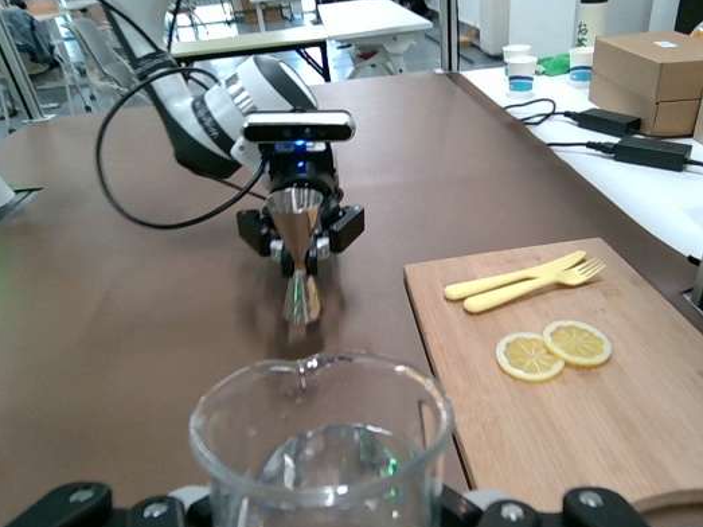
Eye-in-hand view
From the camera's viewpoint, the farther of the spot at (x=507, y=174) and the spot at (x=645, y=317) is the spot at (x=507, y=174).
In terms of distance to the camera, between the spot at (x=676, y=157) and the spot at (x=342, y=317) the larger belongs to the spot at (x=676, y=157).
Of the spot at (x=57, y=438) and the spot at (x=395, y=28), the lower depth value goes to the spot at (x=57, y=438).
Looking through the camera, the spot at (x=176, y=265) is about 69 cm away.
